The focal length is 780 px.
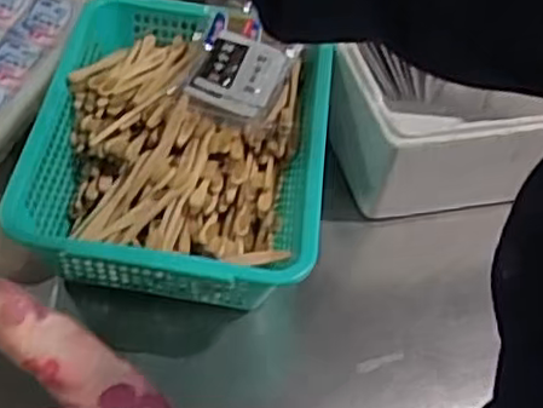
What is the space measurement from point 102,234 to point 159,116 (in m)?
0.13

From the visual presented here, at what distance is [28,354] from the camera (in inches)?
9.86

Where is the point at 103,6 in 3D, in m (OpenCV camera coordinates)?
(-0.176, -0.207, 0.820)

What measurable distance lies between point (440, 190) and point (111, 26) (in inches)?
15.21

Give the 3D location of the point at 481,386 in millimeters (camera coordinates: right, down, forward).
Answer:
(185, 162, 705)

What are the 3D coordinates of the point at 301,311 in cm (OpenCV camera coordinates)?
(2.8, 10.0, 72.9)

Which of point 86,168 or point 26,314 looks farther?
point 86,168

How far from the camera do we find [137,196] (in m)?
0.74

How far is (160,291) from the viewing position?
0.71 m

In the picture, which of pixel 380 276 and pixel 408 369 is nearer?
pixel 408 369

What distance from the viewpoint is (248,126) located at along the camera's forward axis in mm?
763

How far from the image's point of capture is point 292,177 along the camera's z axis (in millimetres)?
762

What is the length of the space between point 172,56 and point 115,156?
5.91 inches

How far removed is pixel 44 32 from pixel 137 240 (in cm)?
31.7

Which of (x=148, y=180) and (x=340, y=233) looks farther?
(x=340, y=233)

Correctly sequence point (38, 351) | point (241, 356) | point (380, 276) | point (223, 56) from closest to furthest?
point (38, 351) → point (241, 356) → point (223, 56) → point (380, 276)

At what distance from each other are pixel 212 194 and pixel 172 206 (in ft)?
0.16

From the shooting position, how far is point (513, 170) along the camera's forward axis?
807mm

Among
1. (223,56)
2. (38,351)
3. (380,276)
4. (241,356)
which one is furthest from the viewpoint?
(380,276)

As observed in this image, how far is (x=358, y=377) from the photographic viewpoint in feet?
2.32

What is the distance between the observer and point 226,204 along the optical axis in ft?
2.48

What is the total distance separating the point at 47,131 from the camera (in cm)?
73.7

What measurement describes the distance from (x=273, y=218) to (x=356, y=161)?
0.19 metres
